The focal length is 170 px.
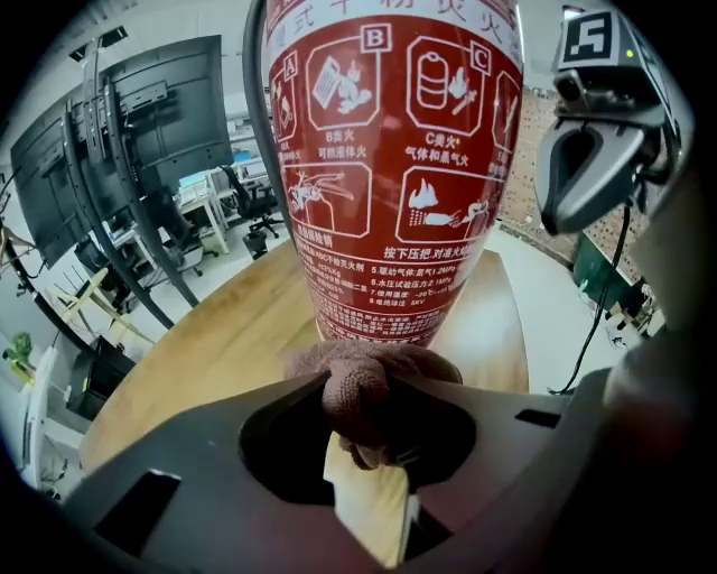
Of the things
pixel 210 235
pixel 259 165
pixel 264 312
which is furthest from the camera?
pixel 259 165

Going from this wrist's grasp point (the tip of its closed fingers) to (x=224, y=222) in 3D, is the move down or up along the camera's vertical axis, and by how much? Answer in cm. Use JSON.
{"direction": "up", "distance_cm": 101.3}

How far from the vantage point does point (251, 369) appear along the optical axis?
196mm

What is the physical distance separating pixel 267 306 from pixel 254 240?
1612mm

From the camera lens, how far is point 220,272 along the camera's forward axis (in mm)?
1554

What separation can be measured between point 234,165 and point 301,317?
119.32 inches

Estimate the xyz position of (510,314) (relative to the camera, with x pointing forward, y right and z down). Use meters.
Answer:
(0.245, 0.292, 0.062)

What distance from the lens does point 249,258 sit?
1.747 meters

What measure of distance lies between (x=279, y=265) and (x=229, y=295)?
0.129 meters

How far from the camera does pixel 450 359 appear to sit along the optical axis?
7.87 inches

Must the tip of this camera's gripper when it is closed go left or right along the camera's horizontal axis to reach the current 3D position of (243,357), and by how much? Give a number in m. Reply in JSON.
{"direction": "left", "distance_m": 0.166}

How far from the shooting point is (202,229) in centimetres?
195.2

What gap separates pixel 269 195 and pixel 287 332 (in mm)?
2317

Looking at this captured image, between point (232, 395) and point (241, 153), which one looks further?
point (241, 153)

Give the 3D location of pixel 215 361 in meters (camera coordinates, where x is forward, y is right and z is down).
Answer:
(0.197, -0.204, 0.120)

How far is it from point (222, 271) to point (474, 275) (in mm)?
2096

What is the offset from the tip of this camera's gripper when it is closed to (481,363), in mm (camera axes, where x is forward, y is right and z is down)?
(79, 170, 62)

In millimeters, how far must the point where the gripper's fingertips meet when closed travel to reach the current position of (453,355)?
168

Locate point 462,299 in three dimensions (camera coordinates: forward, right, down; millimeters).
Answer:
(276, 198, 34)

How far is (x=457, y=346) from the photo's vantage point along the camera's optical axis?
0.213 metres

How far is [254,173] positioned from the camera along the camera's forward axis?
7.014ft

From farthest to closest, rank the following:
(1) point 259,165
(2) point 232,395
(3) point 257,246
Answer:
(1) point 259,165 → (3) point 257,246 → (2) point 232,395

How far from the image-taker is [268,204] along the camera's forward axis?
6.298 ft

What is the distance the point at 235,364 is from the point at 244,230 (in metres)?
2.789

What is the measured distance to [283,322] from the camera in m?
0.257

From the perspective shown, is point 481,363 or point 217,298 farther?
point 217,298

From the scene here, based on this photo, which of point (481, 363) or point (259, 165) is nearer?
point (481, 363)
